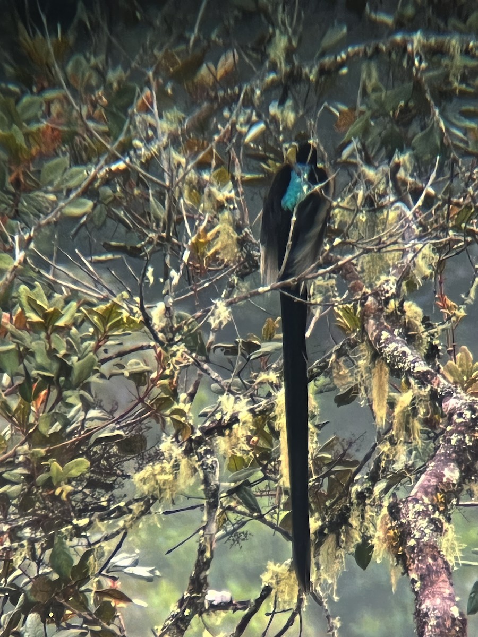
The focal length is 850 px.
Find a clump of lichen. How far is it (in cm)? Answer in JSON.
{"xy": [166, 474], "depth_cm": 153.4}
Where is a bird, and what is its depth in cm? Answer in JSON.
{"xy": [286, 262], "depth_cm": 156.2}
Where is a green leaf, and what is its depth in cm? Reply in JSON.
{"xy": [61, 558], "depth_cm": 143.4}
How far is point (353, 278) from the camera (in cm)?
162.9
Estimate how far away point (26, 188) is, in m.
1.42
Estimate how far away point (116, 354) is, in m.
1.52
